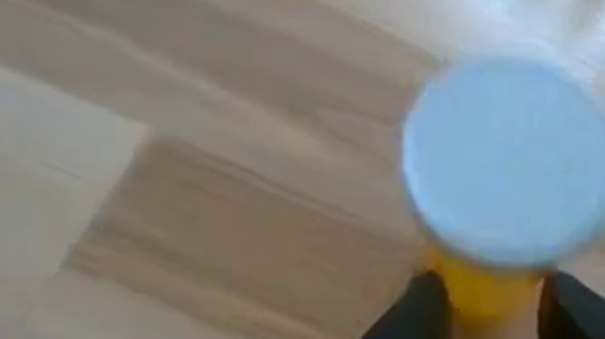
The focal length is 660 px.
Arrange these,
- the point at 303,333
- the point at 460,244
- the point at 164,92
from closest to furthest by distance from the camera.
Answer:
the point at 460,244, the point at 303,333, the point at 164,92

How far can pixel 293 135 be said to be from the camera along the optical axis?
146mm

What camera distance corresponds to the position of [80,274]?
0.416ft

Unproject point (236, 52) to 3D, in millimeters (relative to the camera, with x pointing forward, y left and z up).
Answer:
(156, 14, 26)

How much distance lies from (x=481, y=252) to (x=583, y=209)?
13 mm

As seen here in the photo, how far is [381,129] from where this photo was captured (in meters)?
0.150

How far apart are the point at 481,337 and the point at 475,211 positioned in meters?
0.064

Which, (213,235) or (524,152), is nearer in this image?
(524,152)

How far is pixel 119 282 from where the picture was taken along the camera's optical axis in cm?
12.7

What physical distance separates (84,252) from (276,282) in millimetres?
34

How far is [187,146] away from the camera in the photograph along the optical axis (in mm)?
142

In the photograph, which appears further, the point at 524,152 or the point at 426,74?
the point at 426,74

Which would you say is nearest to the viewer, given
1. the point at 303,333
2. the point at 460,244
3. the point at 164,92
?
the point at 460,244

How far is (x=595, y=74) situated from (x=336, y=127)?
0.243ft

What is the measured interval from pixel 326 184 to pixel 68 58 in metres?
0.059

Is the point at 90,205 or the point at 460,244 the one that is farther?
the point at 90,205

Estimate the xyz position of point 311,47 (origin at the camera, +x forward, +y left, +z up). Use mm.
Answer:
(159, -3, 29)

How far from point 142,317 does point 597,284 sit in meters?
0.093

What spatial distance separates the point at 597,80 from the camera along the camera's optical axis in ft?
0.543

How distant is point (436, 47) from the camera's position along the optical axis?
0.164m

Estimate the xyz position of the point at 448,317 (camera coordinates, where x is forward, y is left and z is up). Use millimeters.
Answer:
(91, -21, -21)

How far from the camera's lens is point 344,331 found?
0.126m

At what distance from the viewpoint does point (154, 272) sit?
128mm
